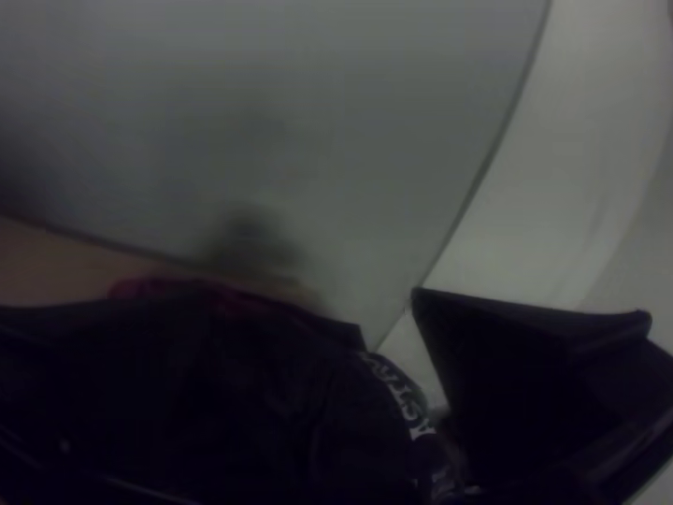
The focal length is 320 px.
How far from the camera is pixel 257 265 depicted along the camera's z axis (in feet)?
1.965

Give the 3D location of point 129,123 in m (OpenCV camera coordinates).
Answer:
(-0.315, -0.188, 0.386)

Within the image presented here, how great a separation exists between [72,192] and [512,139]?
0.854m

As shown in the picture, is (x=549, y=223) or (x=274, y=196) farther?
(x=549, y=223)

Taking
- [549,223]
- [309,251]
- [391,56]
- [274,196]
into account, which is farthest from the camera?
[549,223]

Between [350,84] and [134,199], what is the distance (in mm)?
404

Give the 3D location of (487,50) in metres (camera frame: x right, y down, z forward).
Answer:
(0.278, -0.347, 0.441)

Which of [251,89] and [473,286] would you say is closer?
[251,89]

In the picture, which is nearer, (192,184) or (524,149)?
(192,184)

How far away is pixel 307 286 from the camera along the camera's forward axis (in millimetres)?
662

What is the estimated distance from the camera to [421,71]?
0.448 metres

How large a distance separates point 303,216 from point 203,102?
258 mm

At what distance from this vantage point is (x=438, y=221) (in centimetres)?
64.1

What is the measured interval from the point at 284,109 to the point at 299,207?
0.562ft

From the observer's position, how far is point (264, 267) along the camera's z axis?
23.91 inches

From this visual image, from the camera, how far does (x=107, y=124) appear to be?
37.4 centimetres

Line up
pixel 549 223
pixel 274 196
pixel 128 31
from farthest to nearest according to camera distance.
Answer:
1. pixel 549 223
2. pixel 274 196
3. pixel 128 31

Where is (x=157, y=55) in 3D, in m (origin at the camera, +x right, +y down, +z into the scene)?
(-0.253, -0.273, 0.339)

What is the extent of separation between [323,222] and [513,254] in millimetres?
543

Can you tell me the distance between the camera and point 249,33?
0.357 m

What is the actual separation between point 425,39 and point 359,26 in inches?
4.51

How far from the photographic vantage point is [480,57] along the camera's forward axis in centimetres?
44.8

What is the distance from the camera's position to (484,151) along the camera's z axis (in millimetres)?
566
